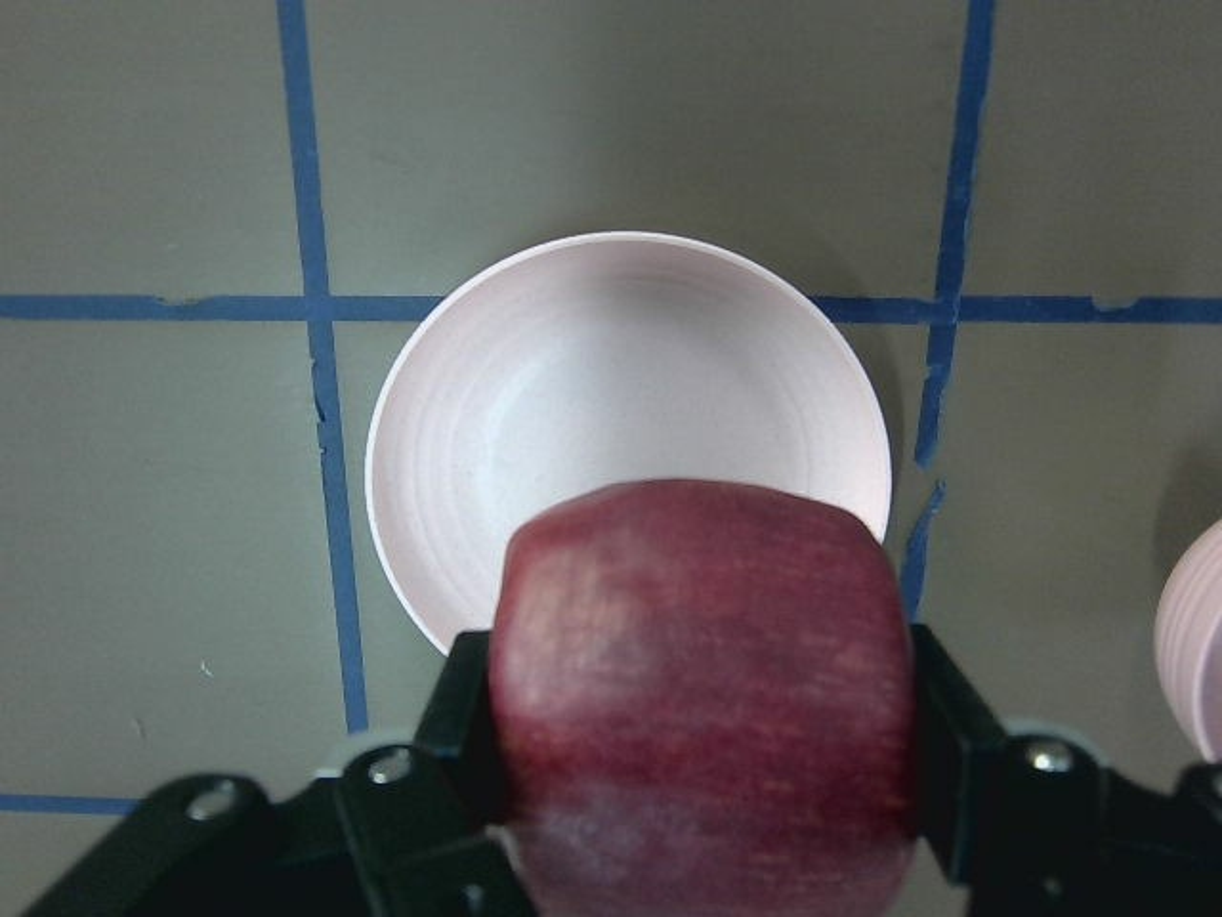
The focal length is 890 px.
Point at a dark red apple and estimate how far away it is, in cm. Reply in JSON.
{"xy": [701, 658], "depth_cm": 12.3}
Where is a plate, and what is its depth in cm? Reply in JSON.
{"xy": [604, 358], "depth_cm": 34.3}
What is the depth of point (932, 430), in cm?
35.3
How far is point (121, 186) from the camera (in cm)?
33.6
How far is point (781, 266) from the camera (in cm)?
33.5
